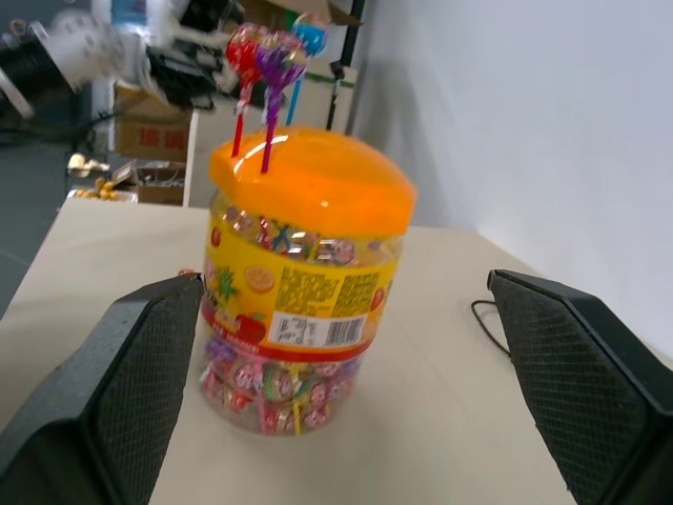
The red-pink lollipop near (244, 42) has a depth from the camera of 22 cm.
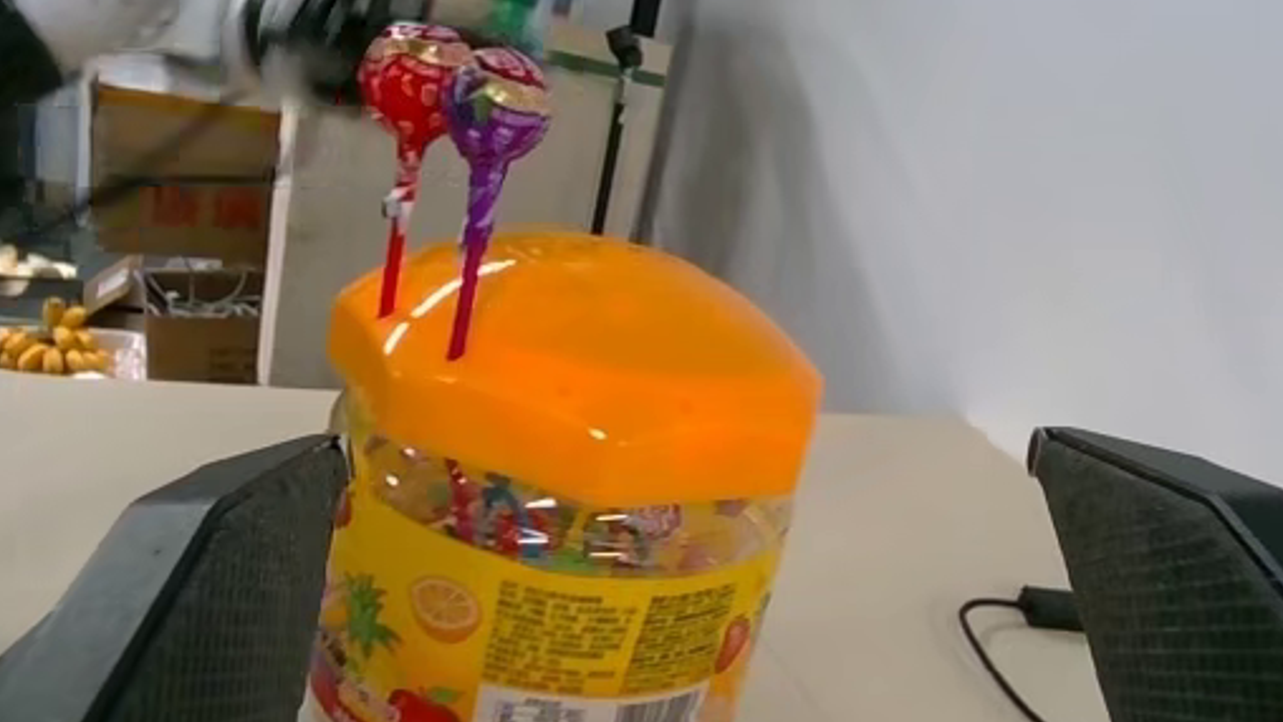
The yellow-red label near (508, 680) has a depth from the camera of 25 cm.
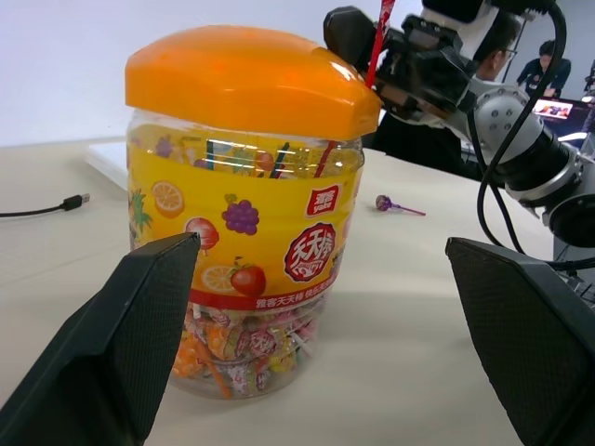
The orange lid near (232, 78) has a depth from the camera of 15 cm.
